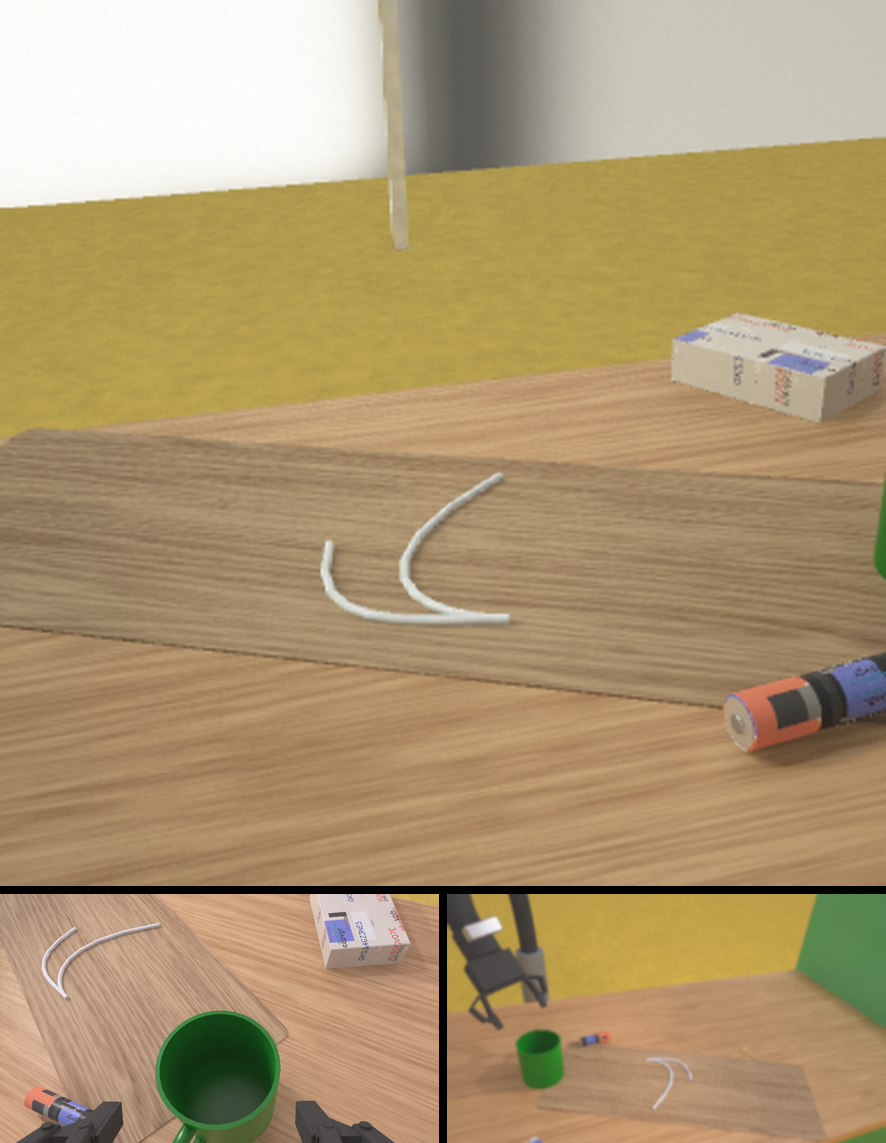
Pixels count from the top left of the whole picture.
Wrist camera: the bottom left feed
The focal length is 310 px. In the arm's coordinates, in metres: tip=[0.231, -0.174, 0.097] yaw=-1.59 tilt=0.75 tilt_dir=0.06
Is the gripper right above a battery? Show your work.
Battery: at (55, 1106)
Where the gripper would land, going straight down: (216, 1127)
Error right in the image ≈ -0.150 m
Error up in the image ≈ 0.033 m
Image right, in the arm's axes = (cos(yaw), sin(yaw)) = (cos(-1.59), sin(-1.59)) = (-0.019, -1.000)
Image up, in the arm's axes = (-sin(yaw), cos(yaw)) = (1.000, -0.019)
Move = error right × image right + error up × image up = -0.150 × (-0.019, -1.000) + 0.033 × (1.000, -0.019) = (0.036, 0.149) m
Target = tip + move = (0.231, -0.174) + (0.036, 0.149) = (0.267, -0.025) m
Distance to move = √(0.036² + 0.149²) = 0.153 m
Lined up (within 0.02 m)? 0.153 ≥ 0.02, so no
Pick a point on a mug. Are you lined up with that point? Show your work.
Mug: at (219, 1077)
Where the gripper would land, going straight down: (216, 1127)
Error right in the image ≈ -0.008 m
Error up in the image ≈ 0.060 m
Image right, in the arm's axes = (cos(yaw), sin(yaw)) = (cos(-1.59), sin(-1.59)) = (-0.019, -1.000)
Image up, in the arm's axes = (-sin(yaw), cos(yaw)) = (1.000, -0.019)
Move = error right × image right + error up × image up = -0.008 × (-0.019, -1.000) + 0.060 × (1.000, -0.019) = (0.060, 0.007) m
Target = tip + move = (0.231, -0.174) + (0.060, 0.007) = (0.291, -0.167) m
Distance to move = √(0.060² + 0.007²) = 0.060 m
Lined up (within 0.02 m)? 0.060 ≥ 0.02, so no
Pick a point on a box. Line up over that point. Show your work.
Box: at (358, 930)
Where the gripper would land, going straight down: (216, 1127)
Error right in the image ≈ 0.141 m
Error up in the image ≈ 0.206 m
Image right, in the arm's axes = (cos(yaw), sin(yaw)) = (cos(-1.59), sin(-1.59)) = (-0.019, -1.000)
Image up, in the arm's axes = (-sin(yaw), cos(yaw)) = (1.000, -0.019)
Move = error right × image right + error up × image up = 0.141 × (-0.019, -1.000) + 0.206 × (1.000, -0.019) = (0.203, -0.145) m
Target = tip + move = (0.231, -0.174) + (0.203, -0.145) = (0.434, -0.319) m
Distance to move = √(0.203² + (-0.145)²) = 0.249 m
Lined up already (within 0.02 m)? 0.249 ≥ 0.02, so no
